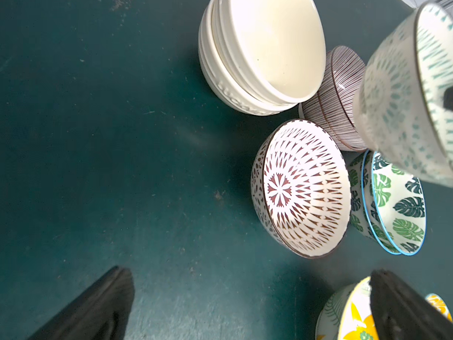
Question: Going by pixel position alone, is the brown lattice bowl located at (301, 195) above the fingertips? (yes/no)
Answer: Yes.

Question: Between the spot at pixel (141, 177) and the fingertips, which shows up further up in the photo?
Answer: In the photo, the spot at pixel (141, 177) appears further up.

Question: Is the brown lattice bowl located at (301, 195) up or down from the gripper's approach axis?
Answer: Move down.

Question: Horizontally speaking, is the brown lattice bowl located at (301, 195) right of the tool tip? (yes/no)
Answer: yes

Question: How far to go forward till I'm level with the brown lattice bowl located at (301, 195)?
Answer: Around 14.7 cm forward.

